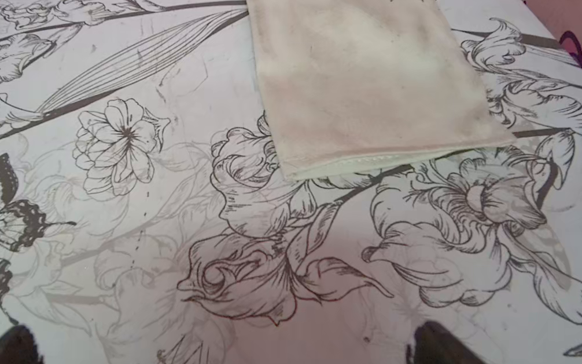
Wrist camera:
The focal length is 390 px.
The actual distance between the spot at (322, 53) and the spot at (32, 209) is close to 194 mm.
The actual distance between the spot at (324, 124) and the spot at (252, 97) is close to 48 mm.
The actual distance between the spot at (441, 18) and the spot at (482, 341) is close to 186 mm.
